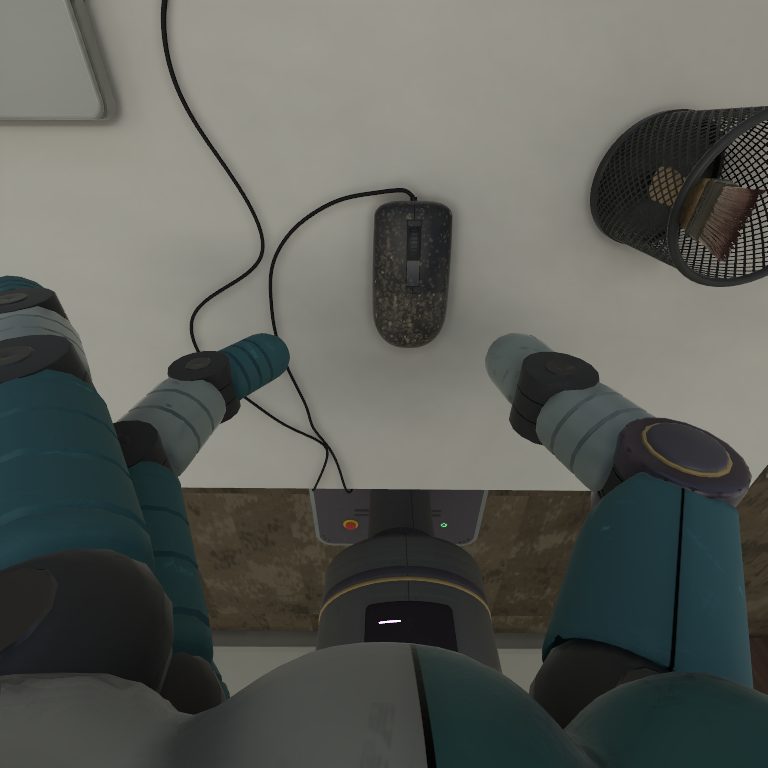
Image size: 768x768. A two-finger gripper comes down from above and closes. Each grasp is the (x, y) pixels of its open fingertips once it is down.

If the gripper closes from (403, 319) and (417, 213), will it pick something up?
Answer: No

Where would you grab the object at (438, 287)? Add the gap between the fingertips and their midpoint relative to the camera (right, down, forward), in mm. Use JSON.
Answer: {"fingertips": [[358, 276], [461, 276]], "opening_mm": 79, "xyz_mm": [20, -83, 291]}

